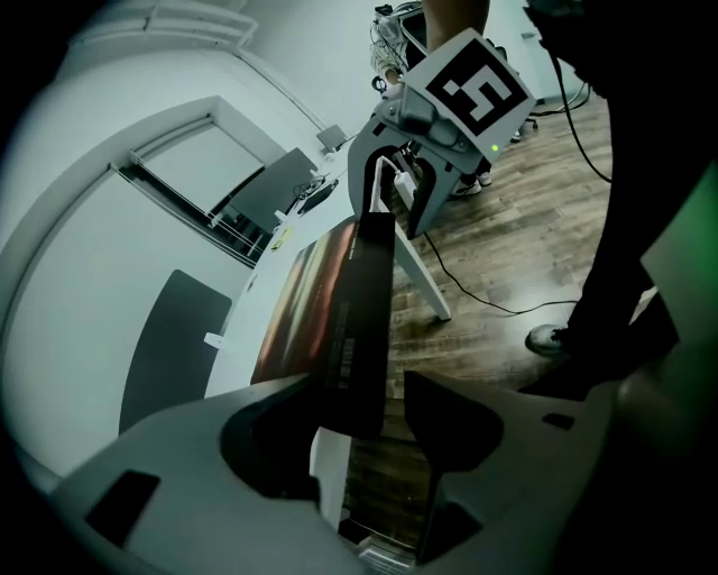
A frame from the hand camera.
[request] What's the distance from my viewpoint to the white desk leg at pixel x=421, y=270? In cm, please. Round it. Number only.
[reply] 54
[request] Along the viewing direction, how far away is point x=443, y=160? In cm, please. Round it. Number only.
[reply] 12
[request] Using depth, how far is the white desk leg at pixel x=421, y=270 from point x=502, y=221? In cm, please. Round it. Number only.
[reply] 87
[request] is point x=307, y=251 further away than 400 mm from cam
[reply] No
